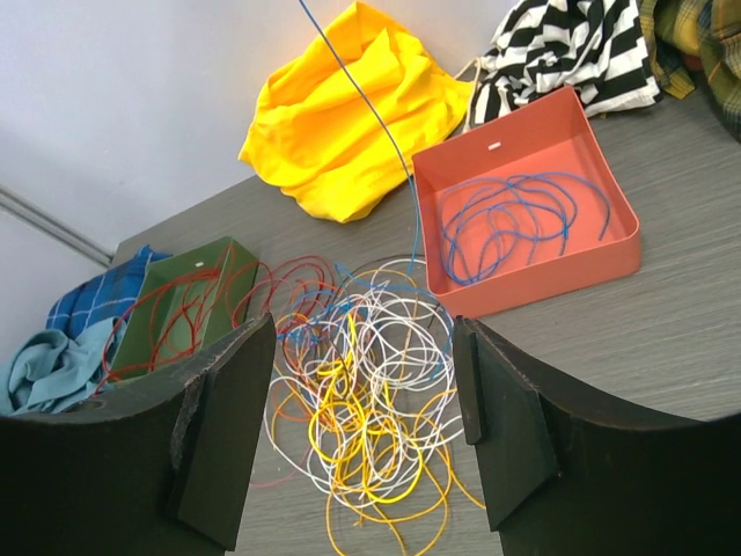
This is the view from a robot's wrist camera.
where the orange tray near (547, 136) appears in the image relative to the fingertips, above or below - above
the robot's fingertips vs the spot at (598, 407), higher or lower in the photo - higher
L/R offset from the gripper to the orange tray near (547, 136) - 20 centimeters right
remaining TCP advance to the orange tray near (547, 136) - 36 centimeters
